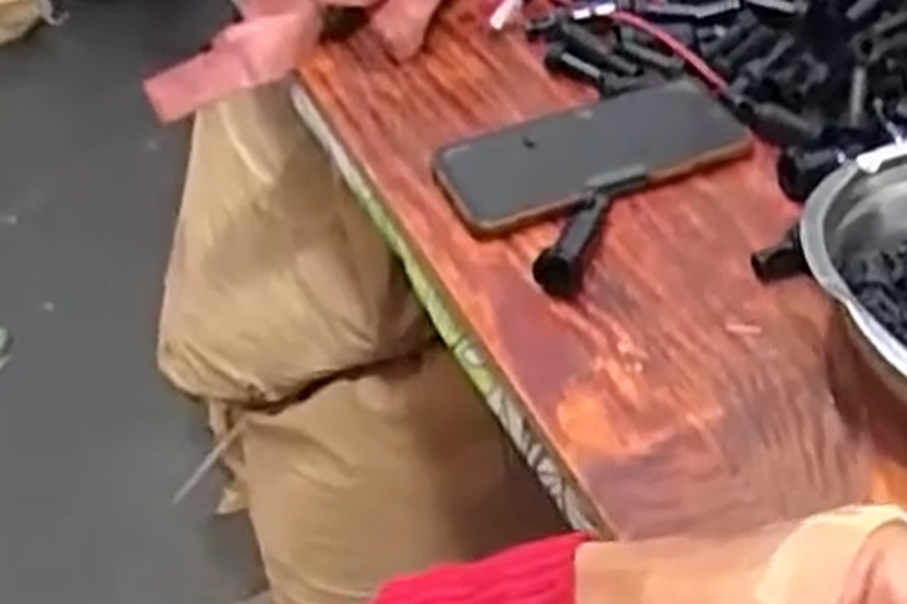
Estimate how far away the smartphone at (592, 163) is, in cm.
68.6
